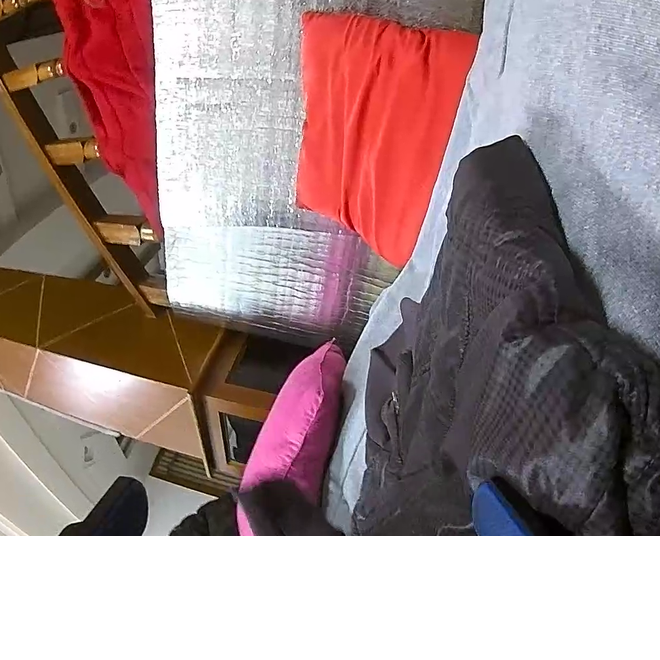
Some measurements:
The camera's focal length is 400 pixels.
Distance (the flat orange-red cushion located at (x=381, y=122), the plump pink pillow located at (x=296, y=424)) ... 45.3 centimeters.
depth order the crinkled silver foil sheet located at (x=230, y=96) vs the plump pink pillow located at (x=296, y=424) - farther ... The crinkled silver foil sheet.
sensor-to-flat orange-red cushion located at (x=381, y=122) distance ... 57.1 centimeters.
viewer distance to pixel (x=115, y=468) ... 348.8 centimeters.
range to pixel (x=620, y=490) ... 6.6 centimeters.
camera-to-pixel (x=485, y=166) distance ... 19.4 centimeters.
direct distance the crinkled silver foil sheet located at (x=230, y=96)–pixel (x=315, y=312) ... 57.0 centimeters.
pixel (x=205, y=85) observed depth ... 72.6 centimeters.
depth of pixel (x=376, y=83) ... 55.7 centimeters.
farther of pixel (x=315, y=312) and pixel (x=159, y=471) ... Pixel (x=159, y=471).
